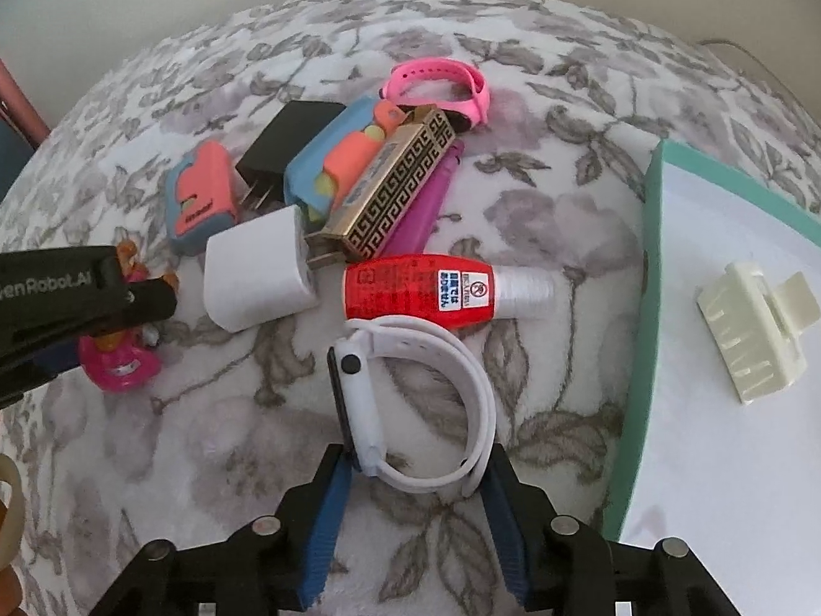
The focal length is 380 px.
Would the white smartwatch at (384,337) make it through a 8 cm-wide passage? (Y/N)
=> Y
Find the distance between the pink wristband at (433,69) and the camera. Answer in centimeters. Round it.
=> 18 cm
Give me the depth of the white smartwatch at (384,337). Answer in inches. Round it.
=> 5 in
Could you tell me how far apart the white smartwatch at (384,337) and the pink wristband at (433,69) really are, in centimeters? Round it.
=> 18 cm
